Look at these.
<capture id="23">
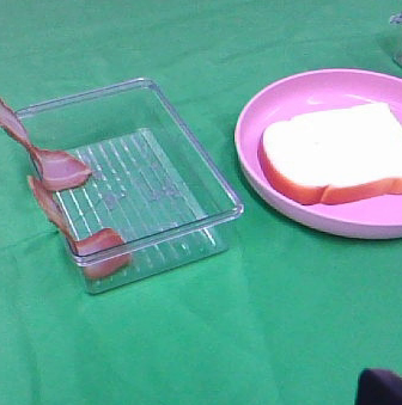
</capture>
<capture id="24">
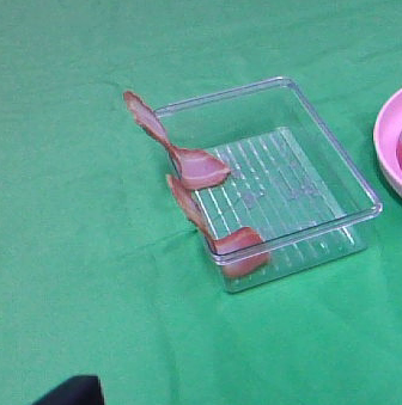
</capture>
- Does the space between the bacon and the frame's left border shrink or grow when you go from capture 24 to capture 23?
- Shrink
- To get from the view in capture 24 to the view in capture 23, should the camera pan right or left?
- Right
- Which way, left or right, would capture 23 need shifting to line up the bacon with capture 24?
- Right
